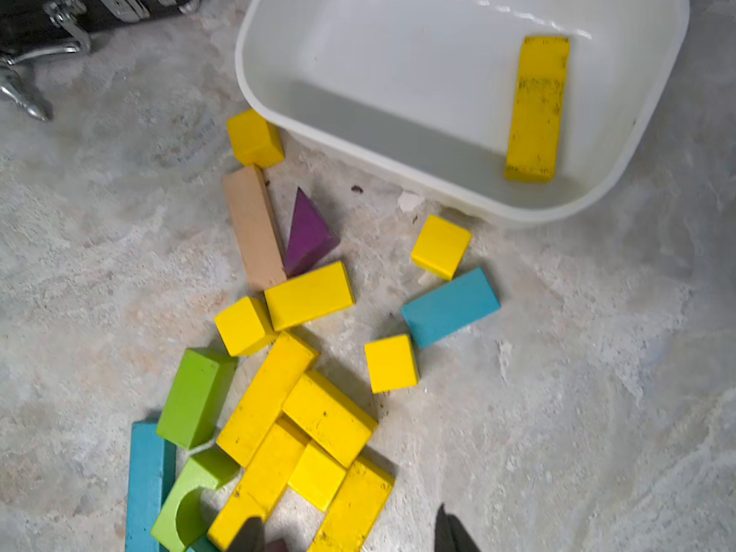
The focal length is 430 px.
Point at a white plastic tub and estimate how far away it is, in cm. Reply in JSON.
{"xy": [391, 18], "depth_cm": 32.6}
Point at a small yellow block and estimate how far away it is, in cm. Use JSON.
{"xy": [251, 133], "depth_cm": 31.1}
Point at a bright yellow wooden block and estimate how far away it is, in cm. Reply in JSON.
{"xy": [542, 52], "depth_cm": 28.9}
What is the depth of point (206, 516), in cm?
31.5
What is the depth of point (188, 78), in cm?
35.9
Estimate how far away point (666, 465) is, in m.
0.266
